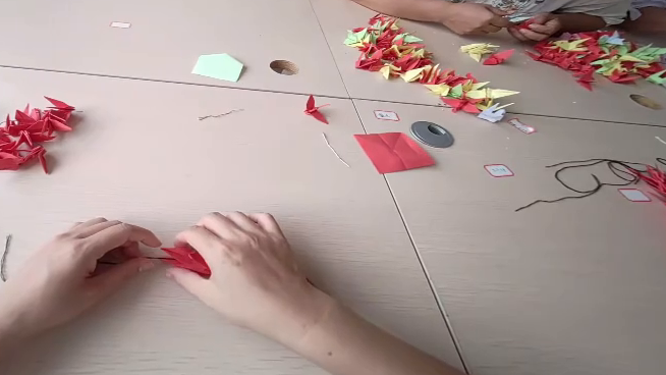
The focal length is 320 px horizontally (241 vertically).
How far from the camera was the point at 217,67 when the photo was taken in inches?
18.06

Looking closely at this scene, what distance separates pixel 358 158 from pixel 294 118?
0.112 meters

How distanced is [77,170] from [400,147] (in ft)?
1.429

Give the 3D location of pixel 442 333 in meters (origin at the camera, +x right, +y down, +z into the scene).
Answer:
(0.084, 0.166, 0.402)

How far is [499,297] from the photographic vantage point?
457mm

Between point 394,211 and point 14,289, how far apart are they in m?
0.394

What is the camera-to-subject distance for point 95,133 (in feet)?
1.073

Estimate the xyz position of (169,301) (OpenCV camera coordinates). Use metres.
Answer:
(-0.142, 0.135, 0.293)

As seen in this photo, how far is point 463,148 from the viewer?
586 millimetres

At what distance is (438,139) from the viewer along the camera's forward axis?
1.880 feet

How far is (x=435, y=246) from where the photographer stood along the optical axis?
456mm

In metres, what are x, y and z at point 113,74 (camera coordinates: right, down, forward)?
(-0.282, -0.193, 0.340)

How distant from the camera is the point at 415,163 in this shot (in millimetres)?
518

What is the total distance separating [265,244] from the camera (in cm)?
28.7

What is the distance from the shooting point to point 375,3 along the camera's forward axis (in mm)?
787

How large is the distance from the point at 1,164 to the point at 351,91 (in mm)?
533
